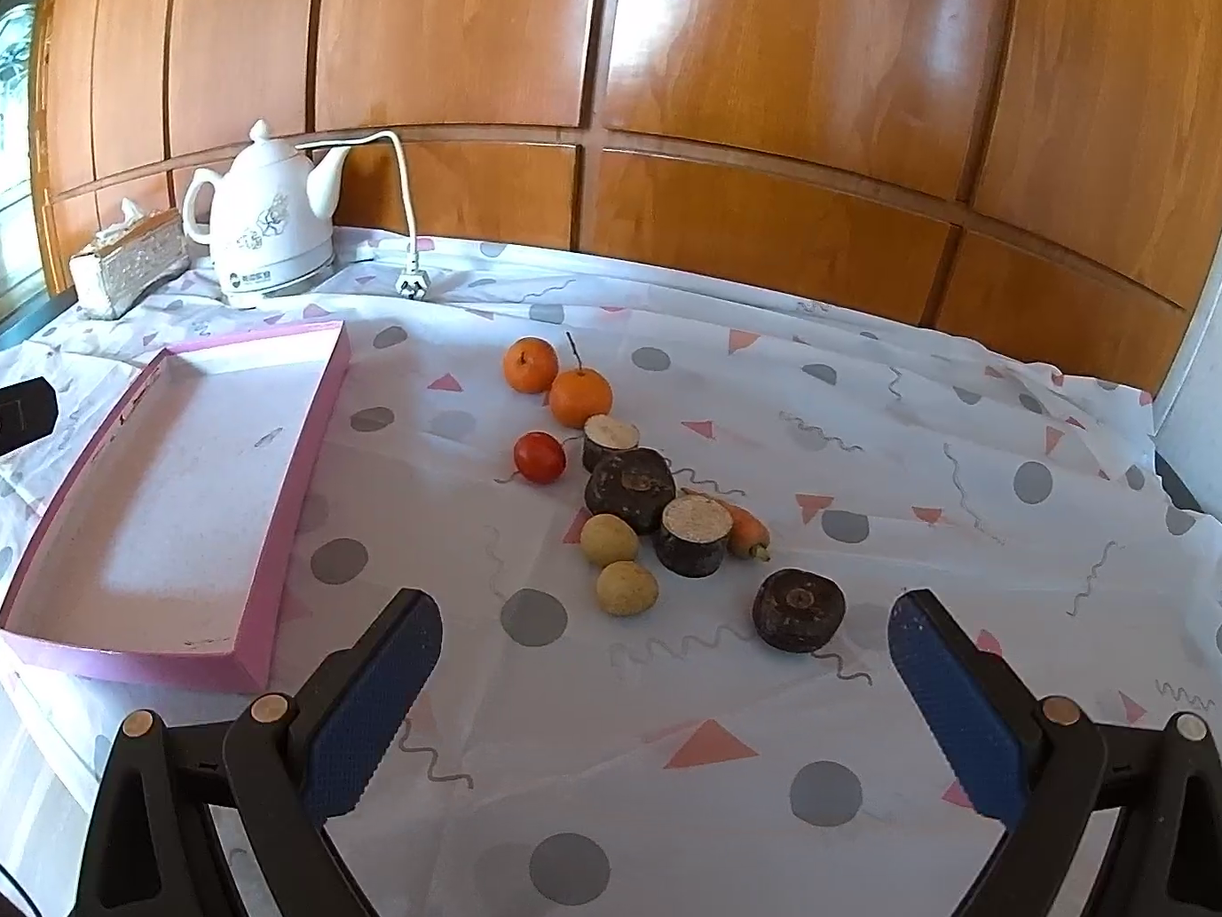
Which direction, right or left, would a robot push the white kettle to get it to the small red fruit at column 539, row 457? Answer: Right
Image question: is the small carrot up or down from the white kettle? Answer: Down
To place the small carrot at the white kettle, which direction across the image would it travel, left or right? Answer: Left
From the camera's point of view, does the white kettle need to move closer or farther to get to the small carrot? Answer: Closer
quick one: in the image, would the small red fruit at column 539, row 457 go down or up to get to the white kettle? Answer: Up
Is the width of the small red fruit at column 539, row 457 greater than 2 centimeters? Answer: Yes
